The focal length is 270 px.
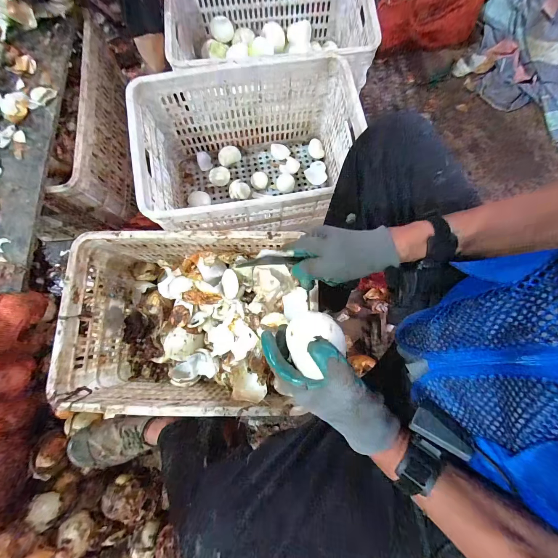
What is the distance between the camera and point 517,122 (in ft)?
3.08

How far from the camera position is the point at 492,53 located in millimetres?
1001

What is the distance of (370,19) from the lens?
0.69 metres

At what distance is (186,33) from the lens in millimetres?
913

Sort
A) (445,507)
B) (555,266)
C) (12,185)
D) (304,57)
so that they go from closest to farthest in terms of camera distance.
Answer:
1. (555,266)
2. (445,507)
3. (12,185)
4. (304,57)

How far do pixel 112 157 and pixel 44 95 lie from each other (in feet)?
0.58

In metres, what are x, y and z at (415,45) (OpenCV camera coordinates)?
(0.524, -0.897, 1.035)

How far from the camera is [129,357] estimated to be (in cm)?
73.5

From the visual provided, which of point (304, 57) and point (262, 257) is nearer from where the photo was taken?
point (262, 257)

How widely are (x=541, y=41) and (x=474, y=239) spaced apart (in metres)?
1.14

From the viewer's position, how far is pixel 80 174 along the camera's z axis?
0.62 meters

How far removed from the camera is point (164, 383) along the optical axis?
68.7cm

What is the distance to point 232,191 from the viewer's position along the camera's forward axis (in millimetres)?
858

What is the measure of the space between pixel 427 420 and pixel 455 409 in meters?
0.04

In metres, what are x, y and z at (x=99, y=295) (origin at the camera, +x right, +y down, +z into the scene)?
(-0.431, 0.040, 0.649)

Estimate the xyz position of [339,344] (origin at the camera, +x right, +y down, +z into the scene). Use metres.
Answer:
(0.076, 0.082, 0.336)

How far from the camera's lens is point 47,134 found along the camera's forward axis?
24.31 inches

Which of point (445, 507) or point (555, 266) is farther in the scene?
point (445, 507)

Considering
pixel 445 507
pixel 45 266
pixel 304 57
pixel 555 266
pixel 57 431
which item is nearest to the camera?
pixel 555 266

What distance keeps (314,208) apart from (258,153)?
1.246 ft

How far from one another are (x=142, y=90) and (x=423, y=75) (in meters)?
1.00

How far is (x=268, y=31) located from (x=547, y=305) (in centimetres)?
109.9
